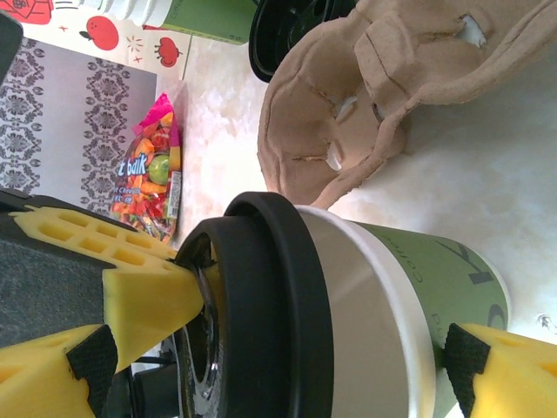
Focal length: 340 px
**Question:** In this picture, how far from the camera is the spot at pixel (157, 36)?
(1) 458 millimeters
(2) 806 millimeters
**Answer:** (1) 458 millimeters

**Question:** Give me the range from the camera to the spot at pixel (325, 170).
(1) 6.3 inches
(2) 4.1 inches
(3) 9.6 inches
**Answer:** (3) 9.6 inches

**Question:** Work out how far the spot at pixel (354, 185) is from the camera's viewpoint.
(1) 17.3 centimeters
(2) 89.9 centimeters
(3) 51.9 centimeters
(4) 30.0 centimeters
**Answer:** (1) 17.3 centimeters

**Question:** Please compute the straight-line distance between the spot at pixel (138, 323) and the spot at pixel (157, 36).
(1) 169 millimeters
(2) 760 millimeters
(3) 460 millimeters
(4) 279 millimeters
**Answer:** (3) 460 millimeters

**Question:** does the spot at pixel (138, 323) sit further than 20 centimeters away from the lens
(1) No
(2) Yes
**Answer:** (1) No

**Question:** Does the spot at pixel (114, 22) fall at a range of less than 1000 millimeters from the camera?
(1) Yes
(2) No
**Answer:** (1) Yes

